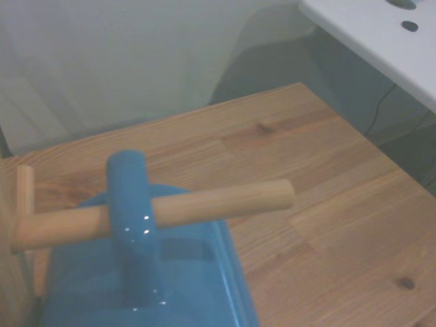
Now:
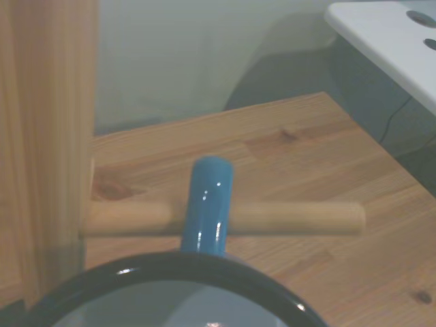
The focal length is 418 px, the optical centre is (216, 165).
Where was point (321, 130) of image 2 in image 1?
[299, 121]
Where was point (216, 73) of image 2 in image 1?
[196, 70]
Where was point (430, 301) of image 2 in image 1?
[413, 286]
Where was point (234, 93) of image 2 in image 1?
[217, 90]
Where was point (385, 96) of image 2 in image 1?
[371, 82]
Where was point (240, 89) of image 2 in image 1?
[222, 85]
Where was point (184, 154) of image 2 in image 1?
[158, 154]
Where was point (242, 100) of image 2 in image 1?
[225, 96]
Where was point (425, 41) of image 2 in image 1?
[402, 23]
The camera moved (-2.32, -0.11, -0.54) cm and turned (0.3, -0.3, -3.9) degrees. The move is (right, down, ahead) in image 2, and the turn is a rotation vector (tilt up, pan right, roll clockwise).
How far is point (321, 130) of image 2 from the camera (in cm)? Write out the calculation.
Match in image 1: (299, 121)
Lens distortion: small
Without the rotation = (299, 121) rotated by (-0.3, 0.3, 3.9) degrees = (304, 129)
Parallax in x = 304 − 321 = -17 px
Pixels from centre = 304 − 216 = 88 px
Depth = (focal length × move right − pixels from centre × move ahead) / parallax = (418 × (-2.32) − 88 × (-0.54)) / (-17) = (-969.76 − (-47.52)) / (-17) = -922.24 / (-17) = 54.2 cm
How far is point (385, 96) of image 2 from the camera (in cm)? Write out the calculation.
Match in image 1: (371, 82)
Lens distortion: small
Without the rotation = (371, 82) rotated by (-0.3, 0.3, 3.9) degrees = (379, 95)
Parallax in x = 379 − 385 = -6 px, too small to triangulate
Depth ≈ 136.6 cm
